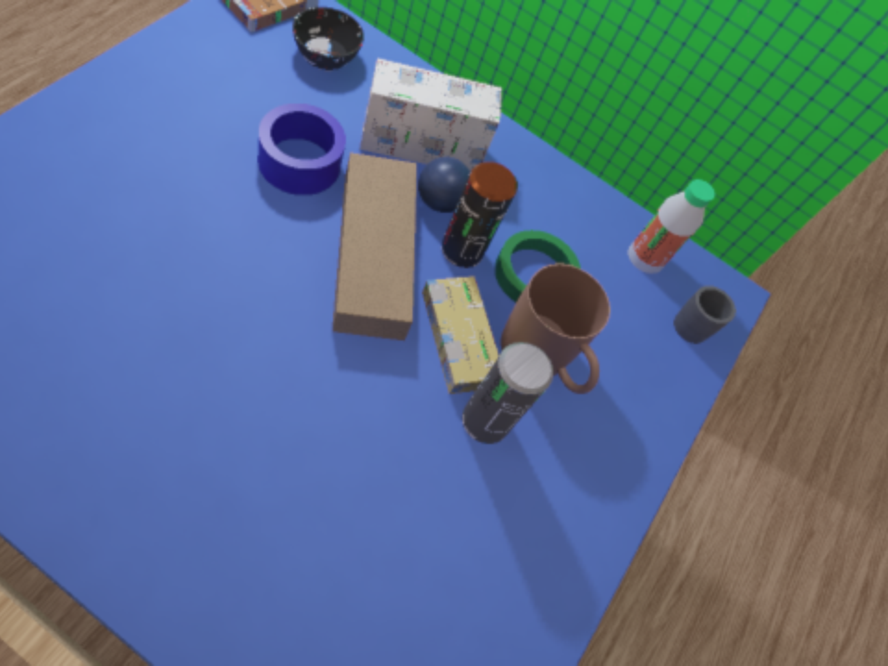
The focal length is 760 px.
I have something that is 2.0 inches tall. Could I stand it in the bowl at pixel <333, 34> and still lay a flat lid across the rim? No.
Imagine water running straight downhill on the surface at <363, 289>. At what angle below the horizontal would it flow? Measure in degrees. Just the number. 0
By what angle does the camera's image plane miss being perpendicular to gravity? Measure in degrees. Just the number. 33
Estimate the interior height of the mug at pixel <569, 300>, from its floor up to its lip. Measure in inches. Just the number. 3.8
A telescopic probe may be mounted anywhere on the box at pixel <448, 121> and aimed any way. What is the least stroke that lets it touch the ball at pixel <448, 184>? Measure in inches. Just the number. 0.9
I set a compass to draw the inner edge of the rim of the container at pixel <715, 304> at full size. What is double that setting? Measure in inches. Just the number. 1.6
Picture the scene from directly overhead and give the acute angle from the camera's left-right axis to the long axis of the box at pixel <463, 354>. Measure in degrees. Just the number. 76
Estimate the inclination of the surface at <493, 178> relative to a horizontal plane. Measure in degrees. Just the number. 0
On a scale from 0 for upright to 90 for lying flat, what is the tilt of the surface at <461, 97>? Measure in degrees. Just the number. 90
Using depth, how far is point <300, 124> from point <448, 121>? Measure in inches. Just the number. 7.1
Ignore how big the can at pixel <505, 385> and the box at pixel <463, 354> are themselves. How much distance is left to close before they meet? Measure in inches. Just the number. 0.4
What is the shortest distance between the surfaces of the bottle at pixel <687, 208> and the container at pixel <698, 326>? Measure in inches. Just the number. 2.3
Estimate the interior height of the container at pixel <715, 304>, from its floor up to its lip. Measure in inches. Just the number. 2.1
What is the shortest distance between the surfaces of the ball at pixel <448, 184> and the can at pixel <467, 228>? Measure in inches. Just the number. 0.6
